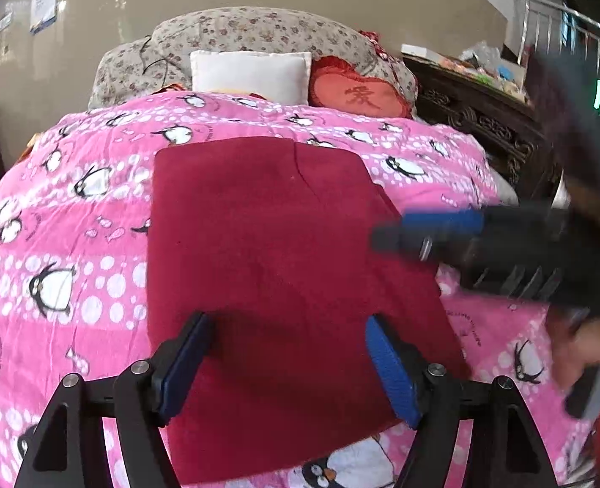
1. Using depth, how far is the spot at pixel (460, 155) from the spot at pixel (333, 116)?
30.6 cm
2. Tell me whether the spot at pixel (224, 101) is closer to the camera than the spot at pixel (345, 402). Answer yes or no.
no
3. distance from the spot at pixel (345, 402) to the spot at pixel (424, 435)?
6.6 cm
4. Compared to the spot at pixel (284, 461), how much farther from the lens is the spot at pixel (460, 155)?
40.1 cm
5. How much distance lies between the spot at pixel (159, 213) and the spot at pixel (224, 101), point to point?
34.3 cm
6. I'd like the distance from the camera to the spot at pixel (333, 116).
46.2 cm
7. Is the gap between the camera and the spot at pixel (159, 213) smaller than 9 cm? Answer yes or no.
no
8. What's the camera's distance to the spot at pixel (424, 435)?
4.7 cm
